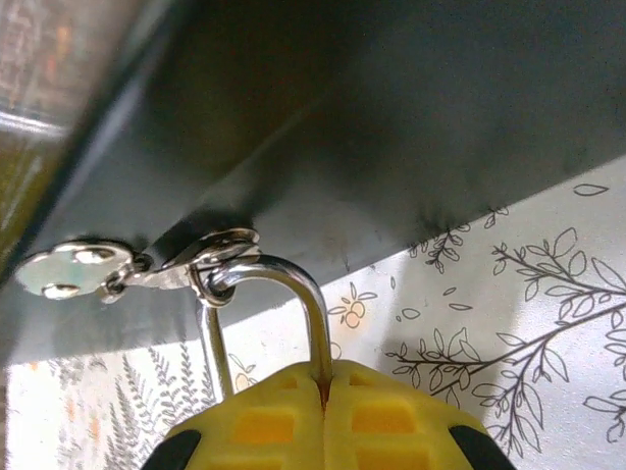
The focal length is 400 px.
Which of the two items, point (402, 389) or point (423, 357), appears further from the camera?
point (423, 357)

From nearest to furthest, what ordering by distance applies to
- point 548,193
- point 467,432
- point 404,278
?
point 467,432 < point 548,193 < point 404,278

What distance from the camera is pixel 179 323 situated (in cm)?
13.8

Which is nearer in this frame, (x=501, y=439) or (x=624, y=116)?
(x=624, y=116)

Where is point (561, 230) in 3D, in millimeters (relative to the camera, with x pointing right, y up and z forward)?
(52, 1, 82)

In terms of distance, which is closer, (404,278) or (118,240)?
(118,240)

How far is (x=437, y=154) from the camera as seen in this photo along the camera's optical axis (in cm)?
6.5

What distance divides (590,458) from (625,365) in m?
0.020

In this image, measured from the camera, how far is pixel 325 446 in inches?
2.41

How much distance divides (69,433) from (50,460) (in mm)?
62

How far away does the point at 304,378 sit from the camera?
82 mm

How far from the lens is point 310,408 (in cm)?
7.1

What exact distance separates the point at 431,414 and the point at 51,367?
399 mm

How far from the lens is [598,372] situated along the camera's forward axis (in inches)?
2.98

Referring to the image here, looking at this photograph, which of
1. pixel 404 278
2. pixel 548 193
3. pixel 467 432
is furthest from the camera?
pixel 404 278

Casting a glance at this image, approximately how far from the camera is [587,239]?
0.078 metres

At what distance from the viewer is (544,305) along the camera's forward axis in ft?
0.273

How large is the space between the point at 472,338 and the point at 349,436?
0.150 ft

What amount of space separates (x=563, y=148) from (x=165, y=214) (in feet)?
0.229

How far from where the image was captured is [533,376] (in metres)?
0.084

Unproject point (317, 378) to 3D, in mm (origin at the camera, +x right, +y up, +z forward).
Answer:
(1, -30, 82)

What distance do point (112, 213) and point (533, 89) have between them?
6.3 centimetres

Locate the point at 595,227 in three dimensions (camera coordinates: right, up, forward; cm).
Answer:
(5.6, 0.1, 7.7)
